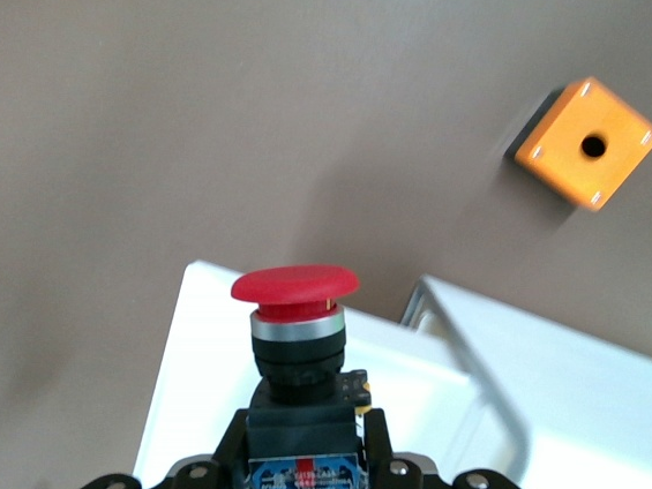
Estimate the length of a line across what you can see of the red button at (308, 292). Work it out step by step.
True size ~ 3.9 cm
Edge pixels: (236, 298), (355, 289)
Size in pixels = sqrt((355 - 236)**2 + (298 - 289)**2) = 119 px
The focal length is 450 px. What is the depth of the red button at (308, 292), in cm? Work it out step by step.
Distance from the camera = focal length * true size / size in pixels = 450 * 3.9 / 119 = 14.7 cm
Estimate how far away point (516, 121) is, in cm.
41.1
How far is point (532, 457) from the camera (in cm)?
17.8
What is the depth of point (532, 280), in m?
0.45
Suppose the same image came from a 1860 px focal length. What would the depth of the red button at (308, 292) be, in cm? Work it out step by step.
Distance from the camera = focal length * true size / size in pixels = 1860 * 3.9 / 119 = 61.0 cm
